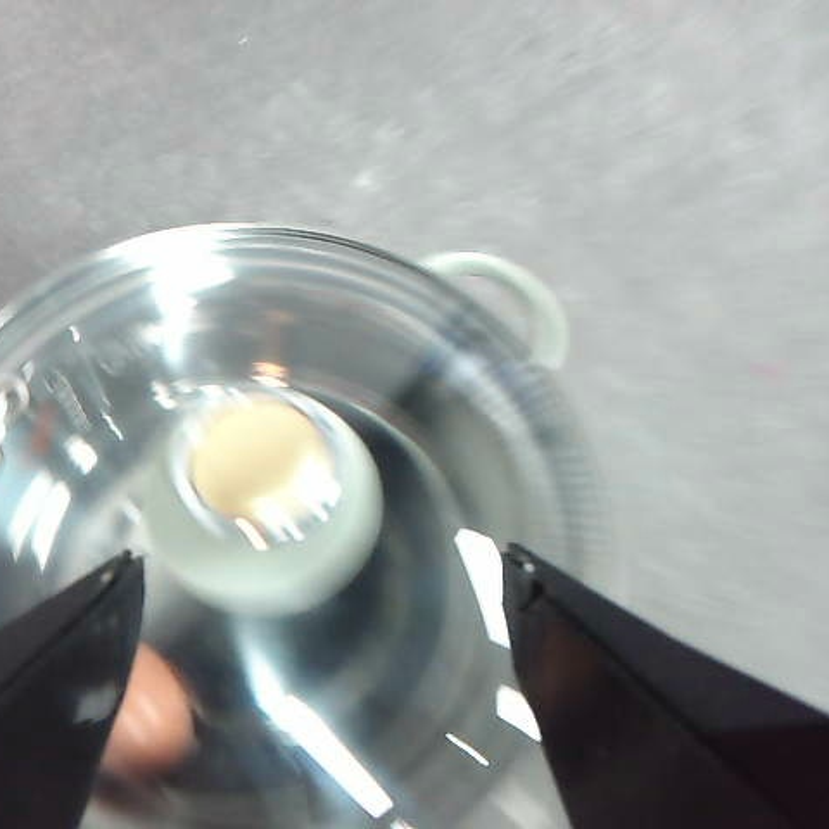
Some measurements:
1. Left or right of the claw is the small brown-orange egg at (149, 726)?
Left.
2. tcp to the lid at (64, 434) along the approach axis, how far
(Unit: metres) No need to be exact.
About 0.17 m.
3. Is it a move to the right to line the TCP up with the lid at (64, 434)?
No.
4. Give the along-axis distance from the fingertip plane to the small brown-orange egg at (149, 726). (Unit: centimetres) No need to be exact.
About 13 cm.
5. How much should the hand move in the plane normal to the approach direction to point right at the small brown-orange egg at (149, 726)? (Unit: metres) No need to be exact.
Left 0.07 m, down 0.15 m.
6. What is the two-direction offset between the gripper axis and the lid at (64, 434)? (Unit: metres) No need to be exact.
Left 0.10 m, down 0.04 m.
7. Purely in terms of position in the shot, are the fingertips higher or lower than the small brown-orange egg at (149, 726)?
Higher.
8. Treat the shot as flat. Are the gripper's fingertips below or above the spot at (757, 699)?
Above.
